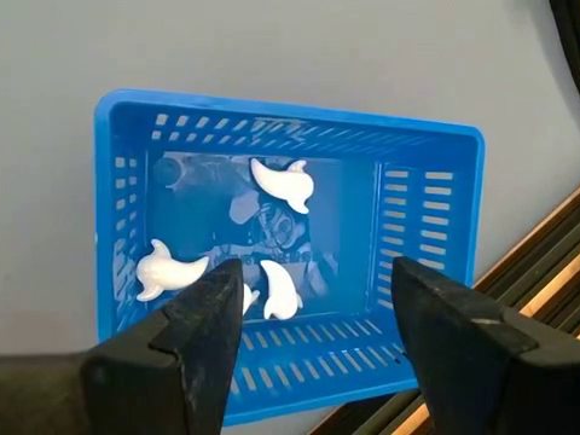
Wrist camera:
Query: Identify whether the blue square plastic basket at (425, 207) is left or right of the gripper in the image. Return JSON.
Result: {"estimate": "right"}
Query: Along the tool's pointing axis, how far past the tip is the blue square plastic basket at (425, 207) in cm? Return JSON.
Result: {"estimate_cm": 8.6}
